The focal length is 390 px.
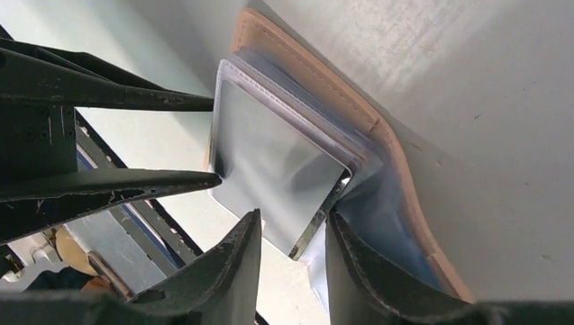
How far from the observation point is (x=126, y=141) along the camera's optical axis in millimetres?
281

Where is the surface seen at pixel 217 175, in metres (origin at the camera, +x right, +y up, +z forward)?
(-0.031, -0.006, 0.177)

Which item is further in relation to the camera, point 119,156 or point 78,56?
point 119,156

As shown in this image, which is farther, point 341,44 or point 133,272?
point 133,272

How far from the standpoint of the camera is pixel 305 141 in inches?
5.12

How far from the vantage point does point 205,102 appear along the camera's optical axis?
16.2 cm

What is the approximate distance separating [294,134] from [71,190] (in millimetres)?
84

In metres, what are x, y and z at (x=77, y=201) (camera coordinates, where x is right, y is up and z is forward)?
(-0.078, -0.015, 0.146)

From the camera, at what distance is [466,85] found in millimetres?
97

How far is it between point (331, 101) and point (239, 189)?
72mm

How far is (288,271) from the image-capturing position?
225mm

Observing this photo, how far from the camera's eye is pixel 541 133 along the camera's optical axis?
9.2 cm

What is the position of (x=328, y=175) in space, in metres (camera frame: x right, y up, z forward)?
(0.014, -0.004, 0.132)

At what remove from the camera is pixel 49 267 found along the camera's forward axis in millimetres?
1016

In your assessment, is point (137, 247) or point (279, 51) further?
point (137, 247)

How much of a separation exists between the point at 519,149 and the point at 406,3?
4.7cm

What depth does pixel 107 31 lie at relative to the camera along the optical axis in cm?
20.6

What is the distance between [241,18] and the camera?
132 mm

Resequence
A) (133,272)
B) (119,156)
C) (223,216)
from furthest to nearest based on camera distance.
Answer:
(133,272), (119,156), (223,216)

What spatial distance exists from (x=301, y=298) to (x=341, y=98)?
155mm

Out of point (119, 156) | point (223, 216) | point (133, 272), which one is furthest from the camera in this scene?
point (133, 272)

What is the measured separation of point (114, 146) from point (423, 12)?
0.881ft

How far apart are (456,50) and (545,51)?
1.9cm
